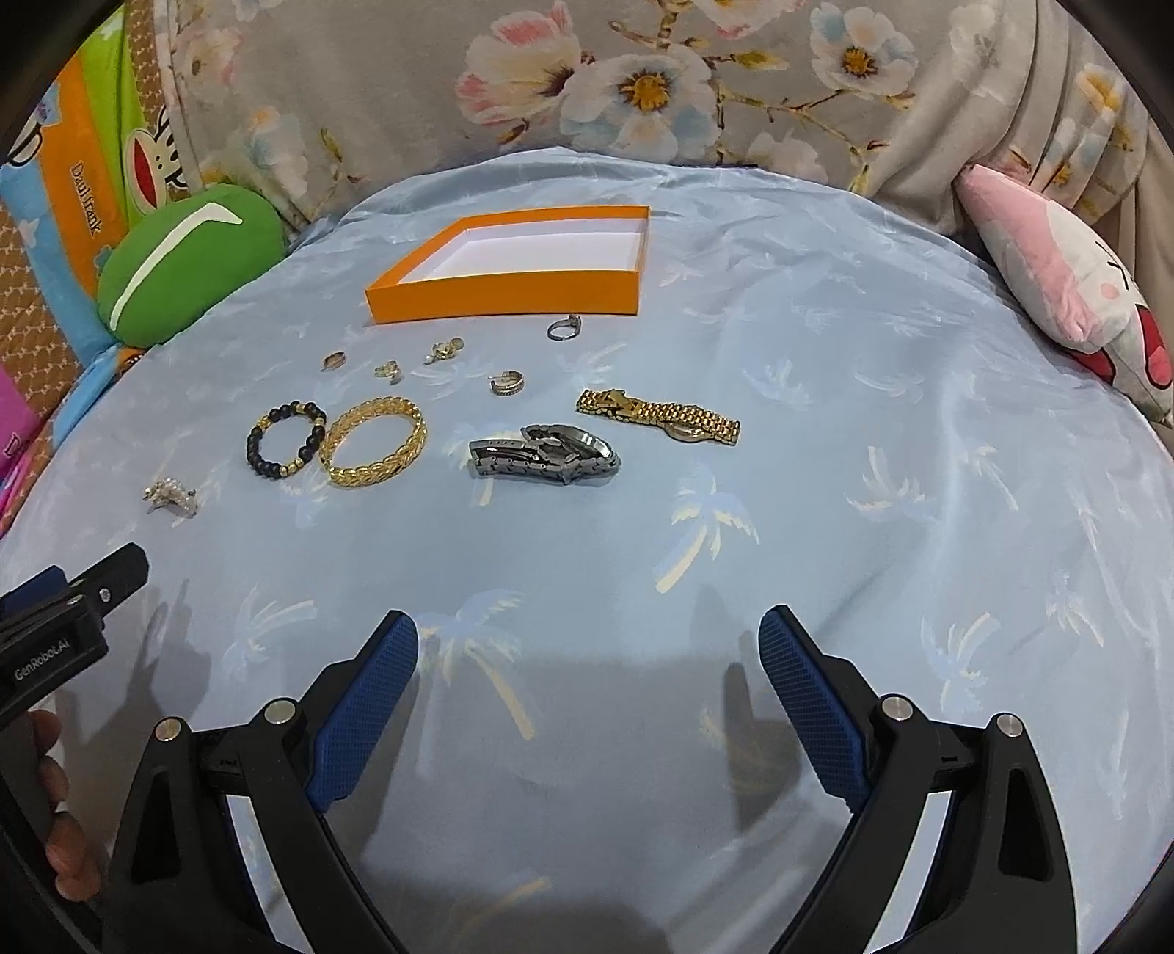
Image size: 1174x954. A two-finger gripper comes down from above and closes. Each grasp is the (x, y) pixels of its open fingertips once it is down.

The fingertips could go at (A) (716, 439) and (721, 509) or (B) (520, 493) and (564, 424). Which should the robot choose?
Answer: B

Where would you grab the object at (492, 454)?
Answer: [[531, 500], [569, 420]]

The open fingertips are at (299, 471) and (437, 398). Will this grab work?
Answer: Yes

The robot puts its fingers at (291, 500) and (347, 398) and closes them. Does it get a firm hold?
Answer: No

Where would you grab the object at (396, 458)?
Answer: [[350, 500], [406, 392]]

